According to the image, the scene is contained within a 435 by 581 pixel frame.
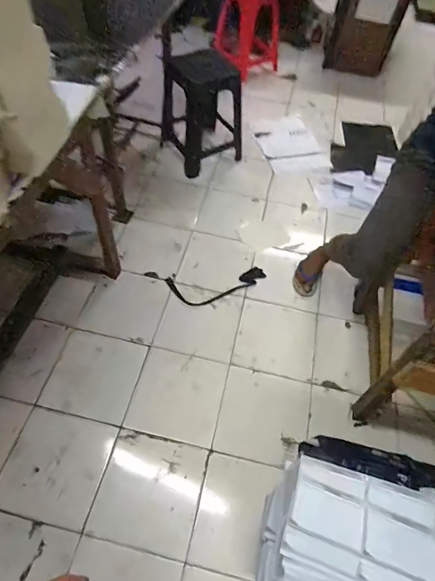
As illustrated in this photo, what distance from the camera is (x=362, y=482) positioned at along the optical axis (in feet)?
2.71

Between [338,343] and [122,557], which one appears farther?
[338,343]

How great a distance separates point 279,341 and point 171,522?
2.192ft

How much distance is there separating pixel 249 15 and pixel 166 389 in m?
1.82

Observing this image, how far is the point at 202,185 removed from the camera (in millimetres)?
1688

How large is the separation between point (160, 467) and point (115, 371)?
0.34m

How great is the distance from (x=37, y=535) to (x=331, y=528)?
75.3 centimetres

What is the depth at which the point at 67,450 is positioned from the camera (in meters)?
1.13

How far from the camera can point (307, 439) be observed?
1.18m

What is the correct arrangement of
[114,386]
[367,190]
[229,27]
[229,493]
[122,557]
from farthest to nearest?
[229,27] > [367,190] > [114,386] > [229,493] > [122,557]

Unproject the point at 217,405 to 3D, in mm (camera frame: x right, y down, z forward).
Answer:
(1, 379, 1261)

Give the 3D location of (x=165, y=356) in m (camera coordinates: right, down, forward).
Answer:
(-0.181, 0.226, 1.320)

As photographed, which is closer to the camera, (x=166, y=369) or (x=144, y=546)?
(x=144, y=546)

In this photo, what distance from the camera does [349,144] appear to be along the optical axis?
188.8 cm

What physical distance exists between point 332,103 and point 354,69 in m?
0.27

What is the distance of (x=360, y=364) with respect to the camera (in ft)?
4.36

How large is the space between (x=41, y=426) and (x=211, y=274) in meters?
0.78

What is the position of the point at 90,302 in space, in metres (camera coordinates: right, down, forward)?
(-0.473, 0.046, 1.422)

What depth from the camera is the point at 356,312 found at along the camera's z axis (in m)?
1.44

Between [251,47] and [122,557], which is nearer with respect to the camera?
[122,557]

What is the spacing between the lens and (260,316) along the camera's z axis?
1446 mm

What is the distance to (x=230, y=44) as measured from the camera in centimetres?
195.7

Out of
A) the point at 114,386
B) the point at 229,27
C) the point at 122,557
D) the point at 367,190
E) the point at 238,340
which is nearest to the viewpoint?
the point at 122,557
